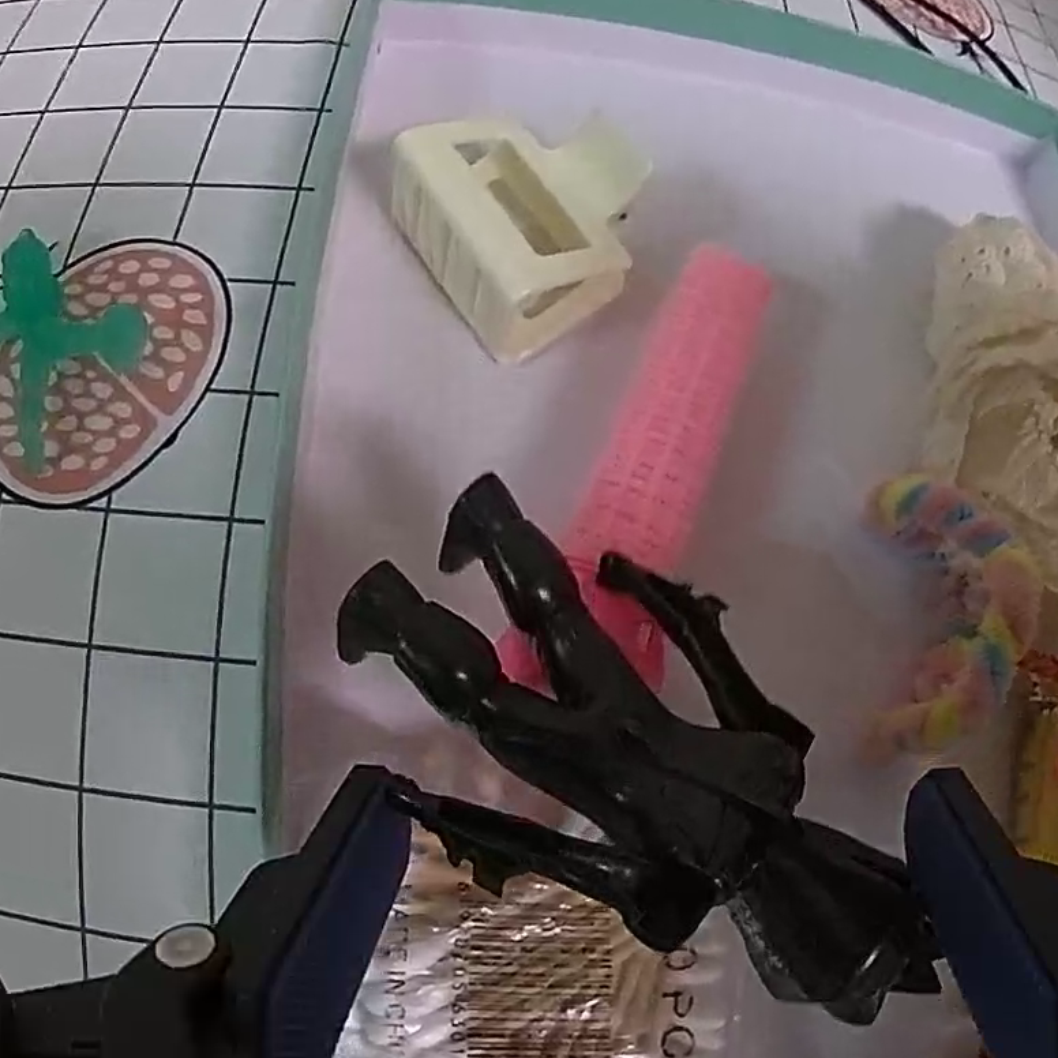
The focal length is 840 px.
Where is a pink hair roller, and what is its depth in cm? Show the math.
Position in the image: (675, 431)
Edge pixels: (607, 444), (712, 474)
Size in the image = √((712 − 607)² + (474 − 444)²) = 109 px
Real size ≈ 2.2 cm
Depth = focal length × real size ÷ size in the image = 840 × 2.2 ÷ 109 = 17.0 cm
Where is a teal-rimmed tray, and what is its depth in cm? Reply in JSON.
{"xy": [321, 240], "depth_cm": 15.8}
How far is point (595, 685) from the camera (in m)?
0.116
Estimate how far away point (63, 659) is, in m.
0.142
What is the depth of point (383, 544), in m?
0.166
